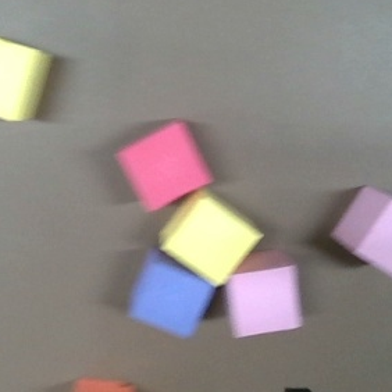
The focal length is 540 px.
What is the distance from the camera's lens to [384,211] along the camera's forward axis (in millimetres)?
493

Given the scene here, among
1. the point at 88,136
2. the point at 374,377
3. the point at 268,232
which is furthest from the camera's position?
the point at 374,377

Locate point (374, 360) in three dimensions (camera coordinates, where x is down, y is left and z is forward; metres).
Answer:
(0.180, -0.194, 0.595)

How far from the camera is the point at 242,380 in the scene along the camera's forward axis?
588 mm

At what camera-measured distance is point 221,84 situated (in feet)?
1.717

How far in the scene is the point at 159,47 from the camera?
0.511 m

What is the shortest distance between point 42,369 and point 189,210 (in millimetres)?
247

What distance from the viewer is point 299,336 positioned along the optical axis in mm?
583

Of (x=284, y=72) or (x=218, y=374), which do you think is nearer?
(x=284, y=72)

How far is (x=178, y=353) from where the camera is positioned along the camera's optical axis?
1.887 feet

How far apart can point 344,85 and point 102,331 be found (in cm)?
34.9

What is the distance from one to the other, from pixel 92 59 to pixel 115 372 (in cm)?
32.7

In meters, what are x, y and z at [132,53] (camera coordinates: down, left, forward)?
(-0.134, 0.060, 0.510)

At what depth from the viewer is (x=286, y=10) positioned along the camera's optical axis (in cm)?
51.5

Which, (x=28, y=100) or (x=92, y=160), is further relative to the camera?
(x=92, y=160)

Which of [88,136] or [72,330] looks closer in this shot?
[88,136]

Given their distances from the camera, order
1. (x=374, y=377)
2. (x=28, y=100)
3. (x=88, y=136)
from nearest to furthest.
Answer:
(x=28, y=100)
(x=88, y=136)
(x=374, y=377)

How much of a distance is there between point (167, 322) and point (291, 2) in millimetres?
321

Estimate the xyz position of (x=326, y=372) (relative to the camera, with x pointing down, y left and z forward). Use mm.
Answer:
(193, -141, 593)

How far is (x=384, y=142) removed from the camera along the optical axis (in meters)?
0.549

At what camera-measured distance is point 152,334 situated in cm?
56.8

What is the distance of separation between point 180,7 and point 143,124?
0.371 ft

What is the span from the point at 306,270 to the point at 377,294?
0.082m
